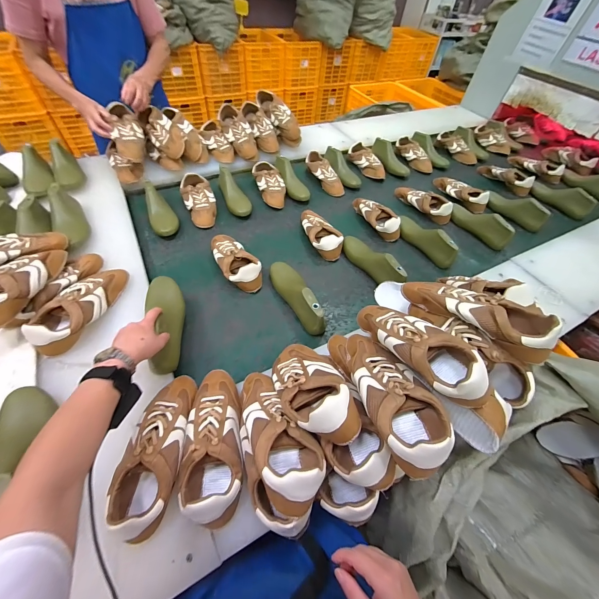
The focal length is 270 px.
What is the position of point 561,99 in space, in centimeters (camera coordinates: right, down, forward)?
(130.0, -99.0, 134.6)

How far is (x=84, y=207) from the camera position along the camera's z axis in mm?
843

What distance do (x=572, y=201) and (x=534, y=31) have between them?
100.0 cm

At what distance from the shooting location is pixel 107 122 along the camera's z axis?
2.968ft

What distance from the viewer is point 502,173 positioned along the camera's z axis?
4.000ft

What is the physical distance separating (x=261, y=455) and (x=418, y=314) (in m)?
0.371

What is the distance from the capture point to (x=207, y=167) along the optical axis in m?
1.070

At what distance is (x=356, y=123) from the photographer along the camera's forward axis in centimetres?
145.3

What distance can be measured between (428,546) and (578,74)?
200.7cm

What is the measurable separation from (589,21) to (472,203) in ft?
3.389

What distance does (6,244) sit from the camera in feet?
2.056

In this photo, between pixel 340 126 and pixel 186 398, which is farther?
pixel 340 126

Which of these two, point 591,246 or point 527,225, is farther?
point 591,246

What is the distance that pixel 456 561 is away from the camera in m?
0.532

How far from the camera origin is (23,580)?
0.620 ft

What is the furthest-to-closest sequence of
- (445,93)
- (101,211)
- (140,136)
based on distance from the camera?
(445,93), (140,136), (101,211)

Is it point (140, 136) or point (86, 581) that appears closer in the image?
point (86, 581)

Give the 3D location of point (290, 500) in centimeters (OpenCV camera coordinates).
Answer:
(-1.1, 26.3, 35.5)

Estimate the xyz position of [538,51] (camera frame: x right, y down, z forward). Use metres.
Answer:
(1.204, -1.252, 1.369)

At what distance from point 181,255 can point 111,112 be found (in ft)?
1.999

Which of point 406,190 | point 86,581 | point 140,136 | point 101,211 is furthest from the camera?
point 406,190

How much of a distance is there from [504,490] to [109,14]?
5.746ft

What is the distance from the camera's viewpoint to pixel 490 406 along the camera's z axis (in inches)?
15.73
